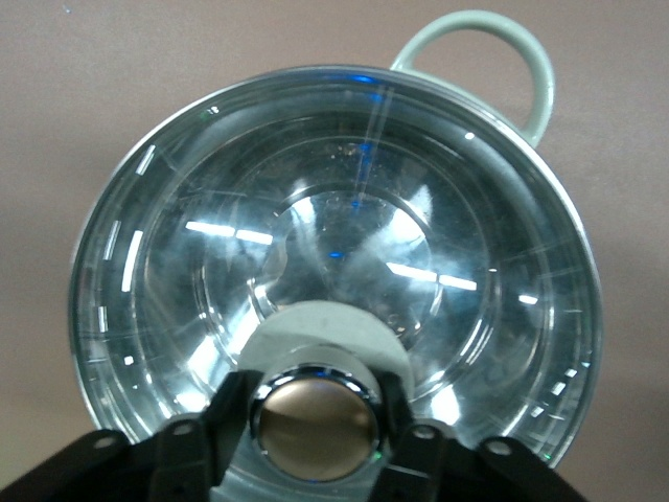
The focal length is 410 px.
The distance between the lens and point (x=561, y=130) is 281 mm.
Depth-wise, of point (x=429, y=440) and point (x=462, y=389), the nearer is point (x=429, y=440).
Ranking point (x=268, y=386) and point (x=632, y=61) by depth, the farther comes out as point (x=632, y=61).
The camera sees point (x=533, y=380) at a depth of 197 mm.
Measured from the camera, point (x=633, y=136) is 279 mm away.
